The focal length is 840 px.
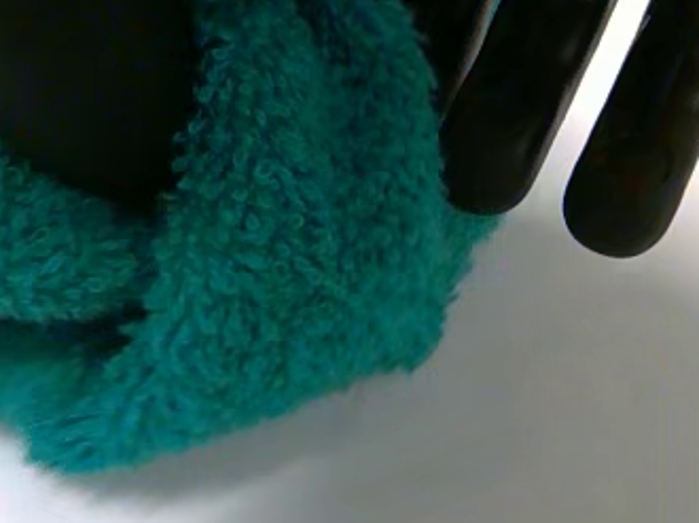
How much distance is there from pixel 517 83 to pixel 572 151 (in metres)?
0.081

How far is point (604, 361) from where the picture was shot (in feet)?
0.441

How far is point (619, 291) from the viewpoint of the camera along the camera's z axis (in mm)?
151

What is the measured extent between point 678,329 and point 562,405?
33 mm

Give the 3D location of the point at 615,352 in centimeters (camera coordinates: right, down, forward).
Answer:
(4.4, 1.5, 13.7)

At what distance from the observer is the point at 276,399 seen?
11.0 centimetres

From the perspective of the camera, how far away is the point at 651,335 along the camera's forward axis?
0.142 metres

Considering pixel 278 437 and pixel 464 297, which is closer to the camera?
pixel 278 437

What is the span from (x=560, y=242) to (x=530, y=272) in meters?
0.014

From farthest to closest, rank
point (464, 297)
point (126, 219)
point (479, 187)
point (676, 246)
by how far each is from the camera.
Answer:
1. point (676, 246)
2. point (464, 297)
3. point (479, 187)
4. point (126, 219)

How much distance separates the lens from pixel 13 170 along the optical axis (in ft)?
0.308

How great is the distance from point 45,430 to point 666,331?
0.100 m

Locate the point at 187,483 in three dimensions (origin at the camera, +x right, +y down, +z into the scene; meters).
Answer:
(-0.020, 0.028, 0.106)

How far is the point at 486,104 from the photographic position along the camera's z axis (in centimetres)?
11.9

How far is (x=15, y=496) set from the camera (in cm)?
10.2

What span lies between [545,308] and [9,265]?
0.087 m

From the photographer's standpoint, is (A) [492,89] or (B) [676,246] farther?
(B) [676,246]

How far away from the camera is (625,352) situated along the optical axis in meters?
0.137

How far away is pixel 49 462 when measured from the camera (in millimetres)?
107

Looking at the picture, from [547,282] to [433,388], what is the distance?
0.124ft

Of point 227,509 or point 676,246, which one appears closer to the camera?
point 227,509

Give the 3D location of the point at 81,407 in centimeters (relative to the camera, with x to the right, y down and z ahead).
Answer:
(-3.4, 1.8, 10.7)

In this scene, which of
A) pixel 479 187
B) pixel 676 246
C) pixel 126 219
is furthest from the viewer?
pixel 676 246
